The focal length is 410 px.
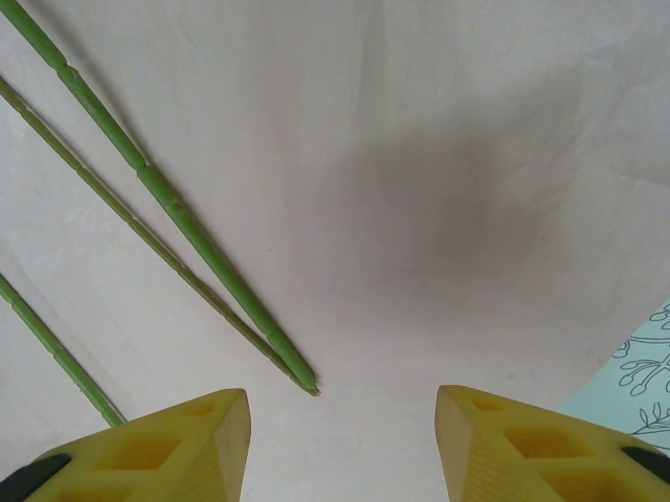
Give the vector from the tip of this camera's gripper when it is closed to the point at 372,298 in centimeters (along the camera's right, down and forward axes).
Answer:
(1.1, -1.9, 5.1)

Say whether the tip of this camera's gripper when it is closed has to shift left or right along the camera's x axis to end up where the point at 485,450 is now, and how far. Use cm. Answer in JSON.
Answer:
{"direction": "right", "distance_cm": 2.2}

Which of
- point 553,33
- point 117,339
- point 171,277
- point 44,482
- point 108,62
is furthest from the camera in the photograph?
point 117,339

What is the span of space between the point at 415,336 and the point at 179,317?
9.7 cm

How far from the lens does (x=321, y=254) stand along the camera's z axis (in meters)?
0.141

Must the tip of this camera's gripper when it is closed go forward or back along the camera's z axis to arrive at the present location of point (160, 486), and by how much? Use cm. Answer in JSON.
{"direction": "back", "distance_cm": 3.7}

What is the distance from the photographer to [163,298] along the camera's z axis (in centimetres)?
16.9

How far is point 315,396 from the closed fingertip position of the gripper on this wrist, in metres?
0.084

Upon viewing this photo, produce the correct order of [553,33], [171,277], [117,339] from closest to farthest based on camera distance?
[553,33]
[171,277]
[117,339]

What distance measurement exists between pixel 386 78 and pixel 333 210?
4.3 centimetres

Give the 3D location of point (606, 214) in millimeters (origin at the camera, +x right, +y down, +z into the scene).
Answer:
(75, -10, 113)

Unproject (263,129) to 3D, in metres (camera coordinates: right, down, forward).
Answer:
(-0.023, -0.038, 0.126)

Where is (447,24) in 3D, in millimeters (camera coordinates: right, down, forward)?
(28, -57, 102)

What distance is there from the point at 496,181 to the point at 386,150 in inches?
1.29

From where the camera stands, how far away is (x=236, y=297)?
0.506ft

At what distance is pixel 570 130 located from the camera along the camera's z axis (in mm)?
106

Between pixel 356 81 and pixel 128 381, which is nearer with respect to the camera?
pixel 356 81

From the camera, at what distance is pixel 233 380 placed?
0.180 metres

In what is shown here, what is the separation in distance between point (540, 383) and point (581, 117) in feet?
0.294

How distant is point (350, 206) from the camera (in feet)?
0.428

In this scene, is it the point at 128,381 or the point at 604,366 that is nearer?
the point at 604,366

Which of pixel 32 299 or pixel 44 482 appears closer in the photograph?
pixel 44 482

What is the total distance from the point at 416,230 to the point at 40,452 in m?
0.279

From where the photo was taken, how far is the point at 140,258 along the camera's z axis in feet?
0.532

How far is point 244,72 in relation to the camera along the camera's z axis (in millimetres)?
120

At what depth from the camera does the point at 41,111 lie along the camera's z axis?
0.470 feet

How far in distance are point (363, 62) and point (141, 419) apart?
10.0 cm
